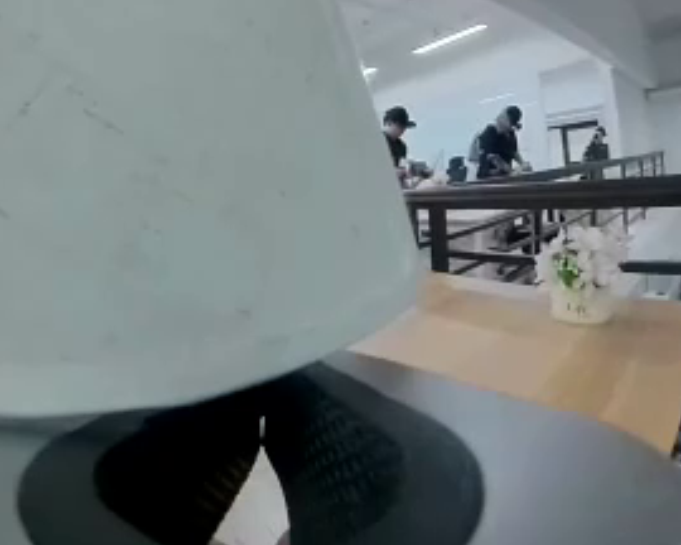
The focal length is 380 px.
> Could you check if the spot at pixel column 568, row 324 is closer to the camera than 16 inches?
no
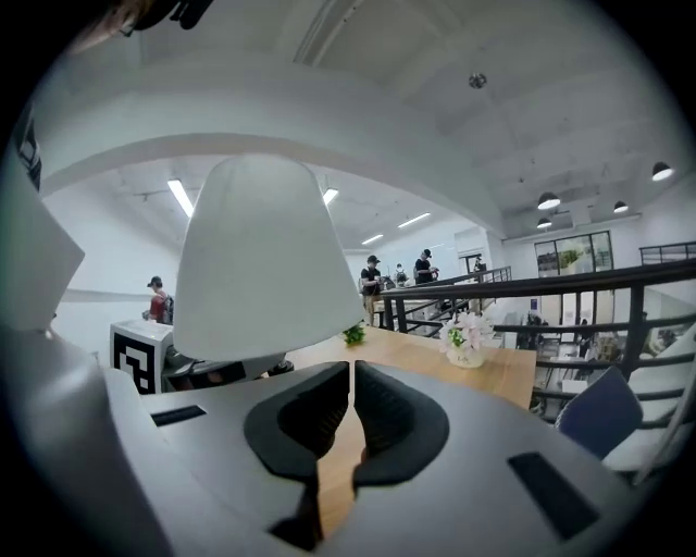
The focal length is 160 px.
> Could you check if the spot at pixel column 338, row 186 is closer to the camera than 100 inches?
no
